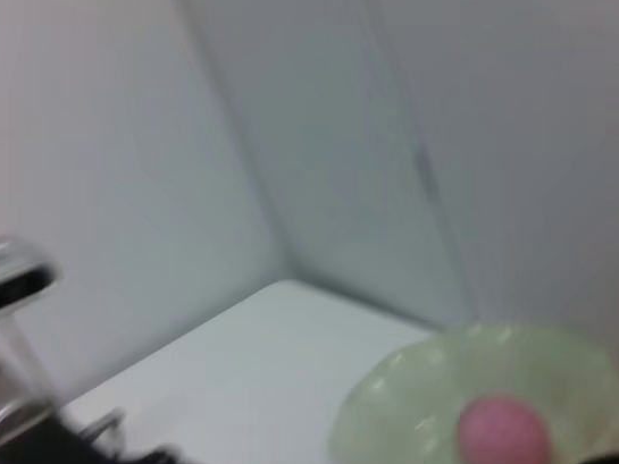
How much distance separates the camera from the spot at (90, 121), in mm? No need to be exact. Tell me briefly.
Looks like 831 millimeters.

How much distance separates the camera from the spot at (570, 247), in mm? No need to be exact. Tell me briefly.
Looks like 505 millimeters.

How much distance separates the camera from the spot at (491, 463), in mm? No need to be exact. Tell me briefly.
Looks like 479 millimeters.

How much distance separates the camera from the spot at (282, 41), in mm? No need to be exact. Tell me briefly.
Looks like 717 millimeters.

